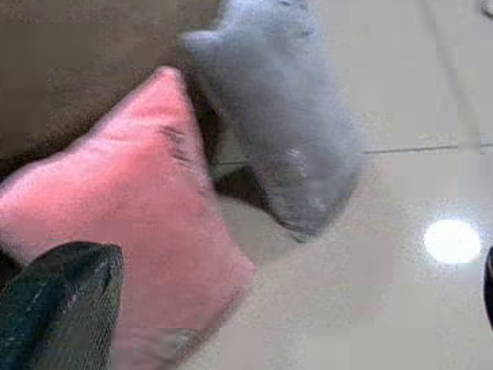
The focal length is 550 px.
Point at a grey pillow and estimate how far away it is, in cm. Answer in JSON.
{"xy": [285, 118], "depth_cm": 80.8}
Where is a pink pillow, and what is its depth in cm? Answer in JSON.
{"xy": [133, 221], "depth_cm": 62.7}
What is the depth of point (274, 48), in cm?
75.9
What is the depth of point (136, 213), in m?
0.625
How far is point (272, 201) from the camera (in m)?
0.933
